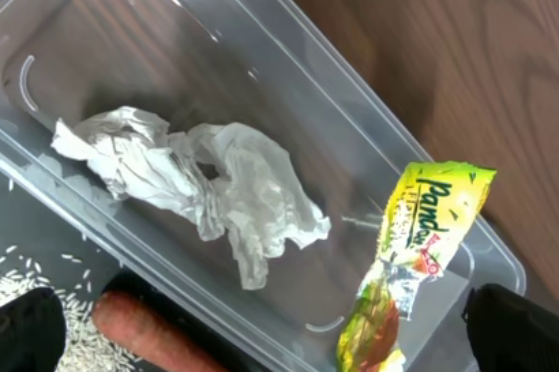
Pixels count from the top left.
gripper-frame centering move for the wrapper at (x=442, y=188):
Right: 9.4cm, down: 4.6cm.
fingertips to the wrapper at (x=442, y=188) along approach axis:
12.9cm.
